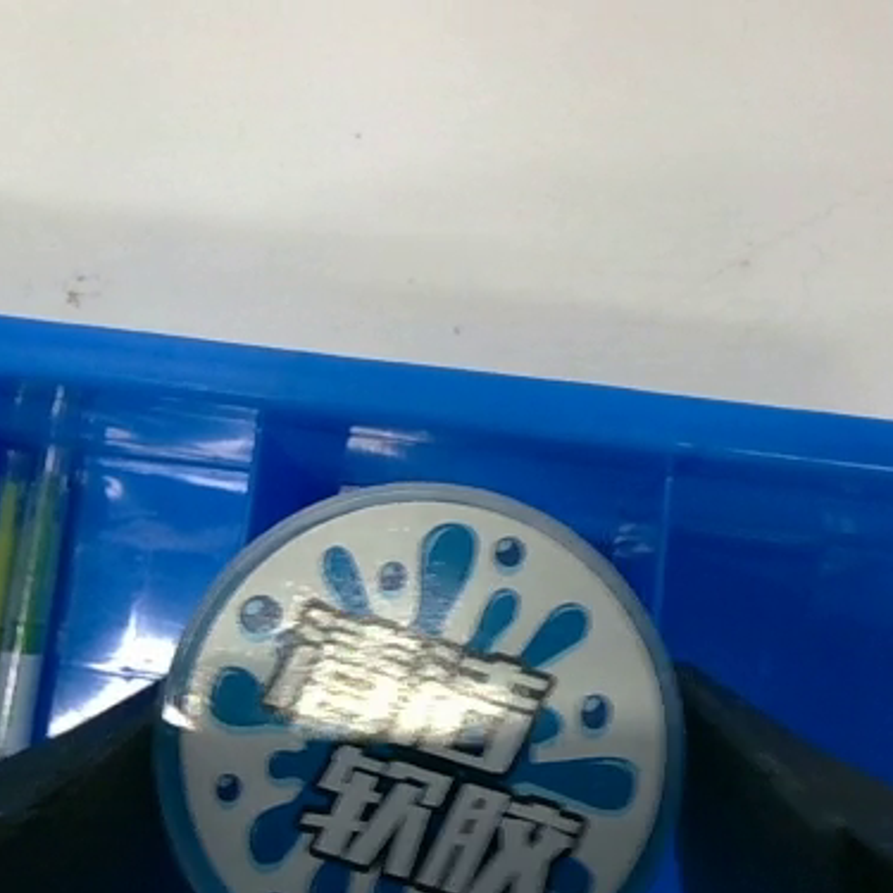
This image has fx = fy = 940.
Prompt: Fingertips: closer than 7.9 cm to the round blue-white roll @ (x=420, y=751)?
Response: Yes

